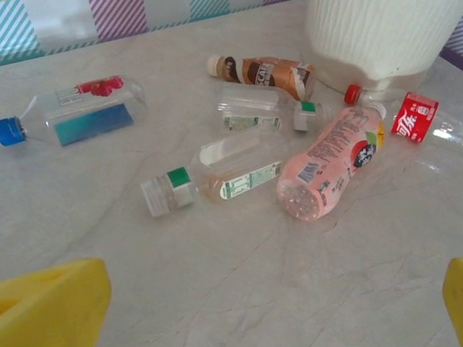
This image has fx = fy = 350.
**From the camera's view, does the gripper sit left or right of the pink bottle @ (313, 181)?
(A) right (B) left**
(B) left

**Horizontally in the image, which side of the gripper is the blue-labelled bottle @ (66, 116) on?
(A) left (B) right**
(A) left

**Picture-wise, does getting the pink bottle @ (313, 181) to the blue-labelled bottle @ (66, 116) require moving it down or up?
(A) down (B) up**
(B) up

